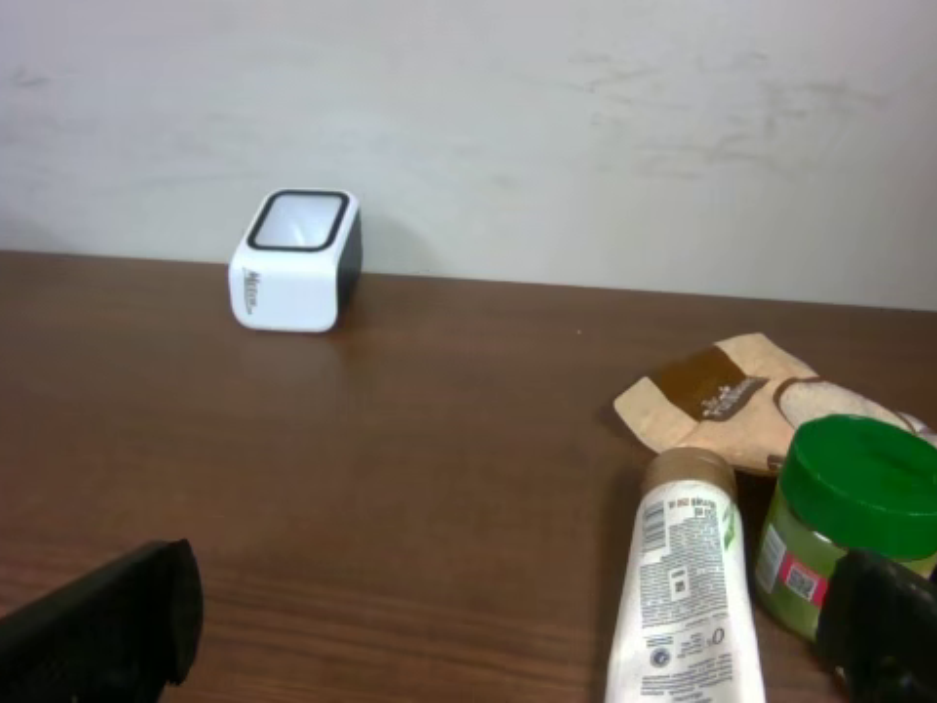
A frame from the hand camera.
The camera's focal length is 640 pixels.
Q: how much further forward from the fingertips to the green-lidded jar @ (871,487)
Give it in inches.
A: 5.3 inches
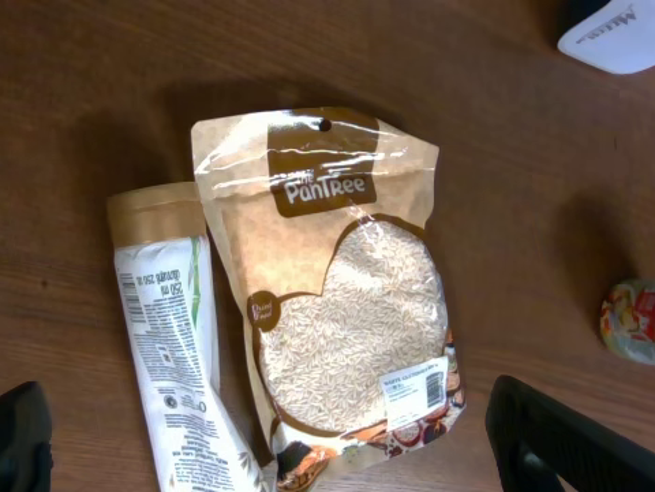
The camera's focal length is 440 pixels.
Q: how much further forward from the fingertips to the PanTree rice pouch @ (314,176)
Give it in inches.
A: 7.6 inches
